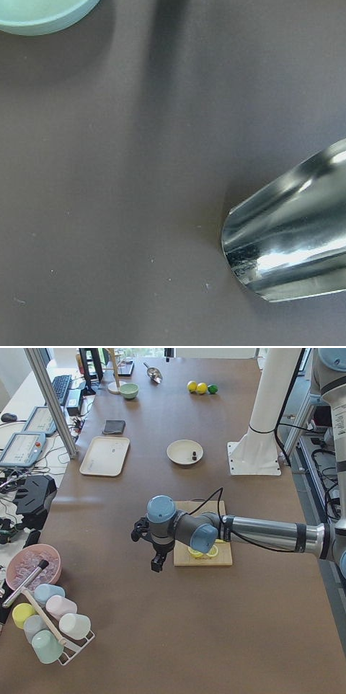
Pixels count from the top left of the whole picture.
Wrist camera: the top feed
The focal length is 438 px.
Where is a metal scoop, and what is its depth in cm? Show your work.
Pixel: (333, 216)
Endpoints: (316, 154), (342, 291)
Size in the image = sqrt((342 - 316)^2 + (291 - 154)^2) = 139 px
True size: about 9.3 cm
Distance = focal length * true size / size in the image = 438 * 9.3 / 139 = 29.3 cm
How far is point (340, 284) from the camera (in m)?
0.291
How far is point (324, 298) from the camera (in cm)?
31.4
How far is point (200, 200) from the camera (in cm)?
32.6
